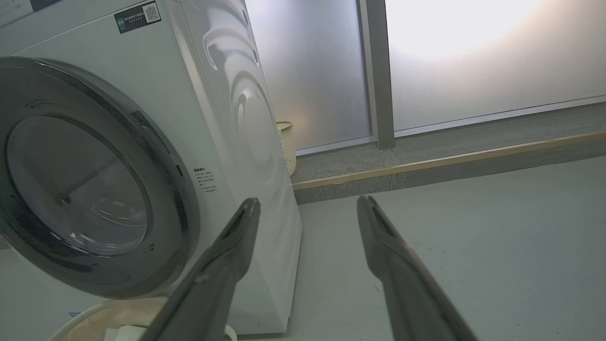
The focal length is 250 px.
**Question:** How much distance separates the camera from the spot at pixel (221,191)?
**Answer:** About 17.7in.

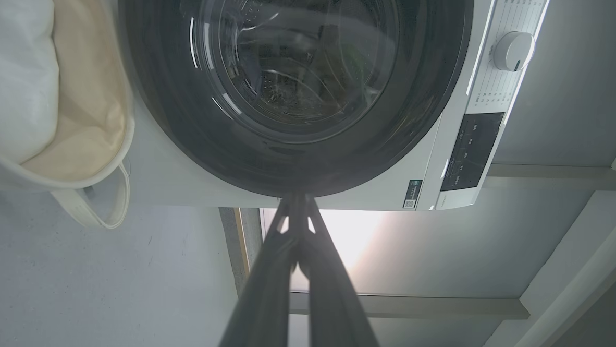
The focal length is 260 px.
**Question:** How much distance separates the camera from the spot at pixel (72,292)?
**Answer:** About 20.9in.

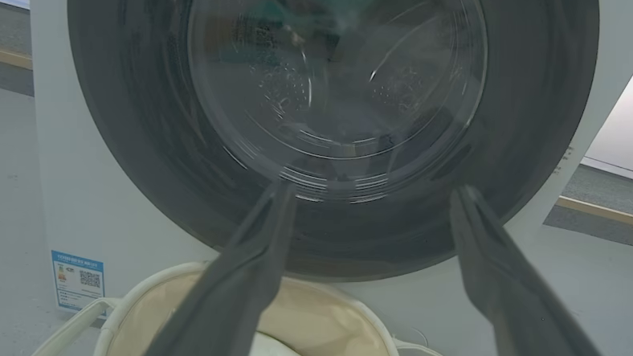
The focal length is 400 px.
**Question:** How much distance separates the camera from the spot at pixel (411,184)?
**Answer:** About 18.1in.

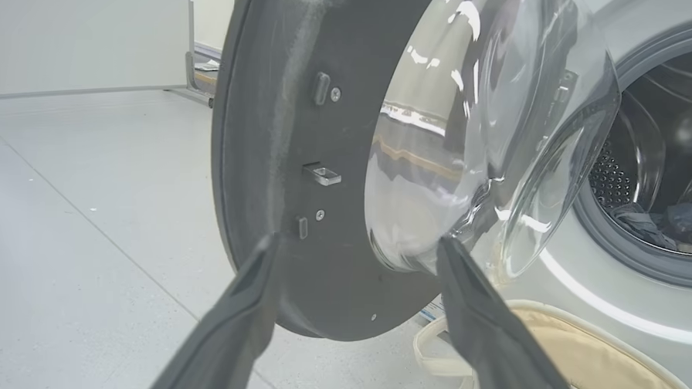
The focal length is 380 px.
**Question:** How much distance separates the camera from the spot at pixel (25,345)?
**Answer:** About 25.2in.

